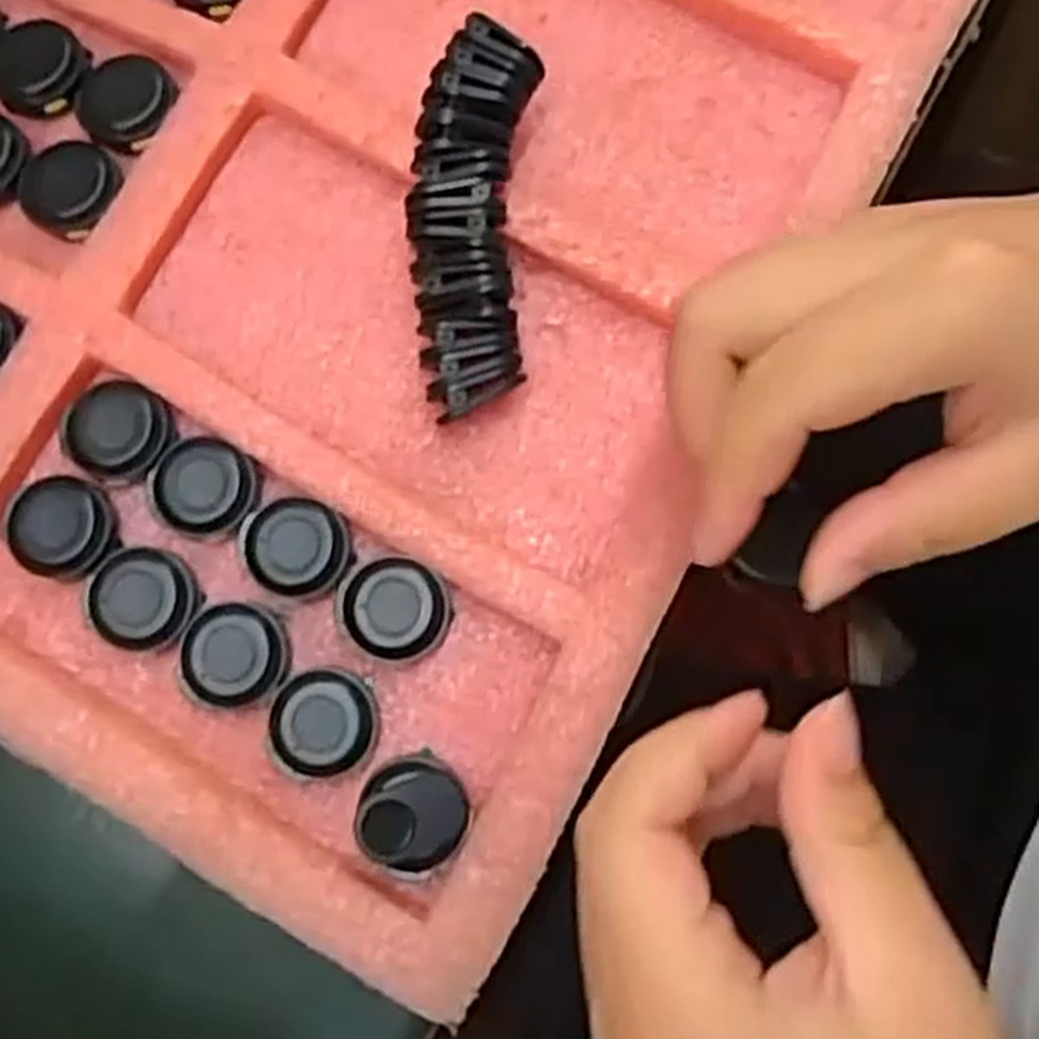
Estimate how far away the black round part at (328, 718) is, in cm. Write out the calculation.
Edge pixels: (322, 669), (322, 780)
Physical size ≈ 3.0 cm
Size in pixels = 780 − 669 = 111 px
Focal length ≈ 1090 px
Distance from the camera = focal length × physical size ÷ size in pixels = 1090 × 3.0 ÷ 111 = 29.5 cm
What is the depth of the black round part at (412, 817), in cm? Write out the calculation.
Edge pixels: (412, 757), (412, 879)
Physical size ≈ 3.2 cm
Size in pixels = 879 − 757 = 122 px
Distance from the camera = focal length × physical size ÷ size in pixels = 1090 × 3.2 ÷ 122 = 28.6 cm
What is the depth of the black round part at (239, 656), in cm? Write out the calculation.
Edge pixels: (178, 658), (287, 658)
Physical size ≈ 3.0 cm
Size in pixels = 287 − 178 = 109 px
Distance from the camera = focal length × physical size ÷ size in pixels = 1090 × 3.0 ÷ 109 = 30.0 cm
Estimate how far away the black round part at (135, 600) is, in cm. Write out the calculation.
Edge pixels: (85, 599), (197, 599)
Physical size ≈ 3.1 cm
Size in pixels = 197 − 85 = 112 px
Distance from the camera = focal length × physical size ÷ size in pixels = 1090 × 3.1 ÷ 112 = 30.2 cm
